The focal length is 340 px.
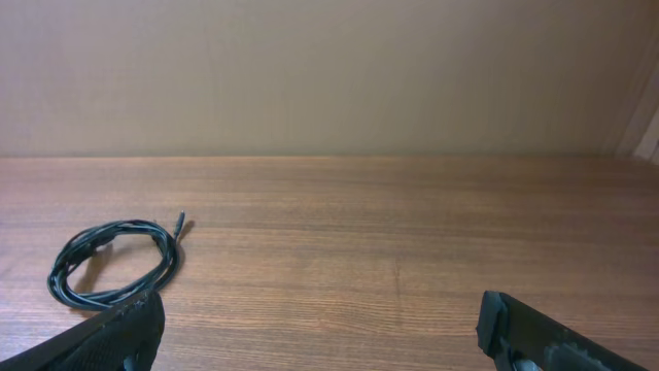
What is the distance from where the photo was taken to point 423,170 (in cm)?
56.8

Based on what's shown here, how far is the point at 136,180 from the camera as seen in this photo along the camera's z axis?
1.851ft

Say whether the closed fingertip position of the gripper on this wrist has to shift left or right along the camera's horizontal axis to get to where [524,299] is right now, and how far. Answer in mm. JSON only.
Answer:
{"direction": "right", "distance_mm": 194}

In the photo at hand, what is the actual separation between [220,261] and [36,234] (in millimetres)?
270

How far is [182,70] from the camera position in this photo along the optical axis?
58.5 cm

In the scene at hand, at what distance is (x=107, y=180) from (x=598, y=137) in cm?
87.6

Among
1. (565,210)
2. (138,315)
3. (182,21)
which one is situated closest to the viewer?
(138,315)

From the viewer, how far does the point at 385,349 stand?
11.04 inches

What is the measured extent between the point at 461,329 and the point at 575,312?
4.36 inches

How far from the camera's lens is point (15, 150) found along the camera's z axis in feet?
2.212

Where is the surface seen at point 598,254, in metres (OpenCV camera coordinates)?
(0.309, 0.079, 0.375)

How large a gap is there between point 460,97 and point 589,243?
30.3 centimetres

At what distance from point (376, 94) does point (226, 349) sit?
461 mm

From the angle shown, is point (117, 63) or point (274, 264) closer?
point (274, 264)

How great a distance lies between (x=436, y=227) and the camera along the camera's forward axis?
1.407 feet

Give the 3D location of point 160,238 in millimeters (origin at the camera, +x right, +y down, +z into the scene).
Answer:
(-198, 65, 397)

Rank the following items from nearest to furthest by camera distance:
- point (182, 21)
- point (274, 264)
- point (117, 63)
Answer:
point (274, 264)
point (182, 21)
point (117, 63)

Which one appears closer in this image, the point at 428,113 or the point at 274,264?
the point at 274,264

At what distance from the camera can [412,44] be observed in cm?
54.7

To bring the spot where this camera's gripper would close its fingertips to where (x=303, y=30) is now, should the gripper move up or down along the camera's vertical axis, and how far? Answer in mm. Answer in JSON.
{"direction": "up", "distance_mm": 287}

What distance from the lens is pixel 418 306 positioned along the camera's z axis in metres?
0.319

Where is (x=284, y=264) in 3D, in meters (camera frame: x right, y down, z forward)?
(-0.047, 0.090, 0.377)

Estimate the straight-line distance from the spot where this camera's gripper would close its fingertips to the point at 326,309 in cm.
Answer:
24.1

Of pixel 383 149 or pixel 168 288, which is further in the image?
pixel 383 149

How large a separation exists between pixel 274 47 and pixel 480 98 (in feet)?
1.199

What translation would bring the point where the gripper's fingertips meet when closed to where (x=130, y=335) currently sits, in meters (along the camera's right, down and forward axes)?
(-0.046, 0.001, -0.016)

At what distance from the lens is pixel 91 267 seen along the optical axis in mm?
380
